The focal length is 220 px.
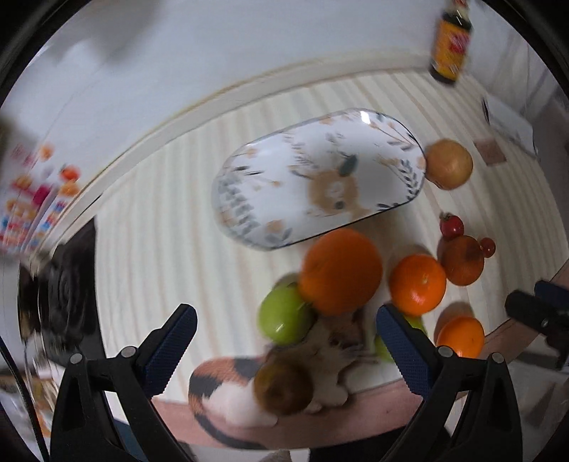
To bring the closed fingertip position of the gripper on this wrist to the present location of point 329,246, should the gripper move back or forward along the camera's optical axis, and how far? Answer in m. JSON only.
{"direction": "forward", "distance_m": 0.072}

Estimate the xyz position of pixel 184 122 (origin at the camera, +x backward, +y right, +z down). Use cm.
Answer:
(-33.8, -19.5, -22.7)

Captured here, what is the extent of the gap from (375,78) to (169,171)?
17.40 inches

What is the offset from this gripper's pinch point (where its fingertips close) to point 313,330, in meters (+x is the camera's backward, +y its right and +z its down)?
(-0.117, 0.033, 0.073)

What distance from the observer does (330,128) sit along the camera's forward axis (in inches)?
11.18

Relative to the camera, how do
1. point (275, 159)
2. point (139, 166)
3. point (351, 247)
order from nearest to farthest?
point (351, 247) < point (275, 159) < point (139, 166)

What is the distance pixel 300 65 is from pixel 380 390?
0.518 m

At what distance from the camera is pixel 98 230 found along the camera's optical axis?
1.277 ft

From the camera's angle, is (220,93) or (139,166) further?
(139,166)

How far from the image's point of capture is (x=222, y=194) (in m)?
0.293

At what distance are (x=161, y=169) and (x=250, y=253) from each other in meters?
0.270

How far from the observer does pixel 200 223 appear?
12.47 inches

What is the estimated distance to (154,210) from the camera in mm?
349

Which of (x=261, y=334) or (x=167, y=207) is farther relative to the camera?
(x=167, y=207)

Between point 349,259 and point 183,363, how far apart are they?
28.8cm

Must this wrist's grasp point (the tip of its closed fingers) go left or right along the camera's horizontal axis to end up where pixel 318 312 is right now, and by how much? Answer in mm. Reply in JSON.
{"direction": "right", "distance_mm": 38}

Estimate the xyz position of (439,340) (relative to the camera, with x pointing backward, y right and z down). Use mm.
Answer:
(-176, 167, 109)

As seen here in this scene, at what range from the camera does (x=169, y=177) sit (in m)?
0.359

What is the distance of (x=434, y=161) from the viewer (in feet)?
0.693

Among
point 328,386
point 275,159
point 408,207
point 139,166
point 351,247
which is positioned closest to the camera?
point 351,247

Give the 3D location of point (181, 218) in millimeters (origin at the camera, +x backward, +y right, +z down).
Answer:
(-328, -171, -37)

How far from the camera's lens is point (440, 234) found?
0.773 feet

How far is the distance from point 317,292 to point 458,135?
1.177ft

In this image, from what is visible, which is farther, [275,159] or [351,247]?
[275,159]

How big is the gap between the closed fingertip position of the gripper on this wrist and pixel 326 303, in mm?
79

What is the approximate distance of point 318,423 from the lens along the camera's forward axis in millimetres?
213

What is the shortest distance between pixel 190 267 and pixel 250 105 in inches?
12.12
